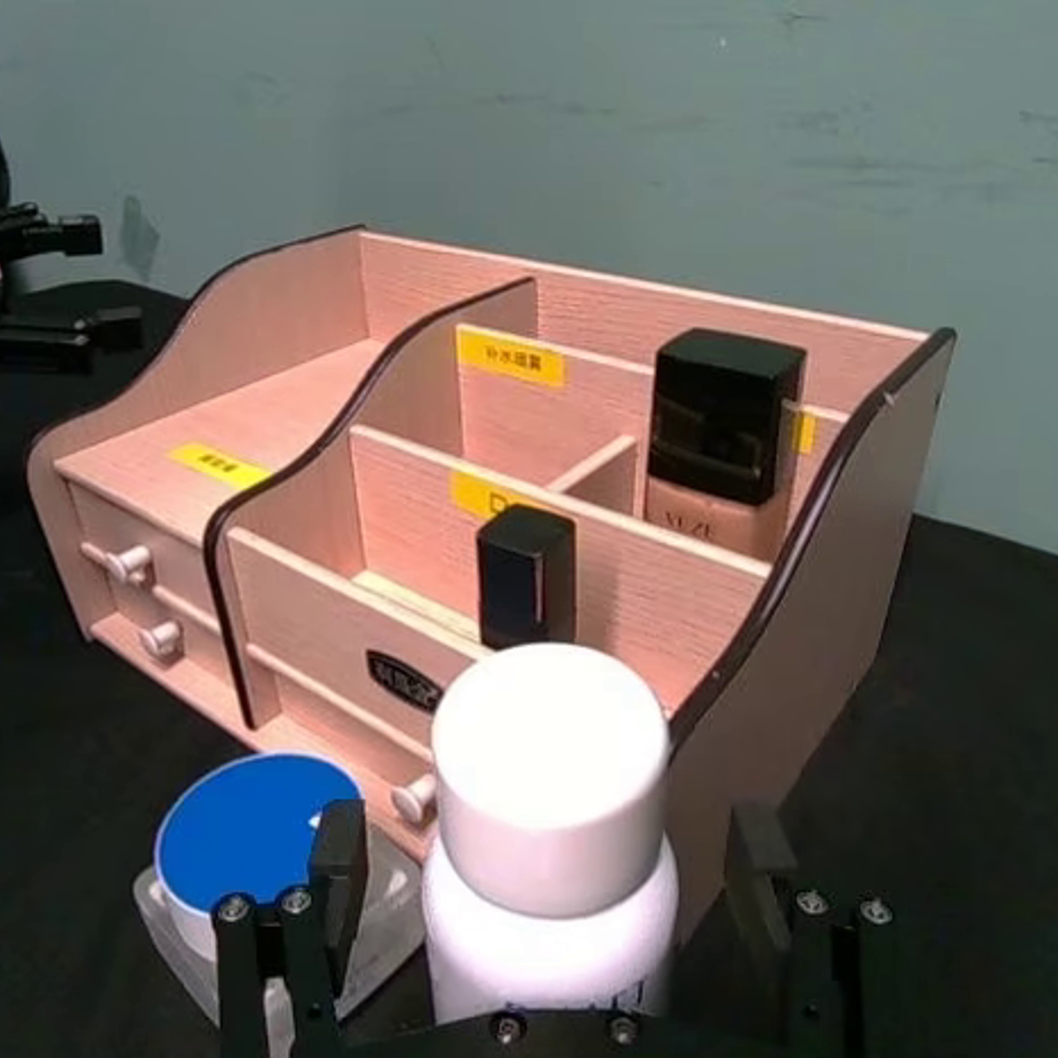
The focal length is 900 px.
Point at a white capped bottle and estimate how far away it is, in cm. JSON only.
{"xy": [550, 795], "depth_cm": 12.3}
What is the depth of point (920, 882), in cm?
27.2
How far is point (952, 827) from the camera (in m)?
0.288
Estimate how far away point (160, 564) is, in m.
0.330
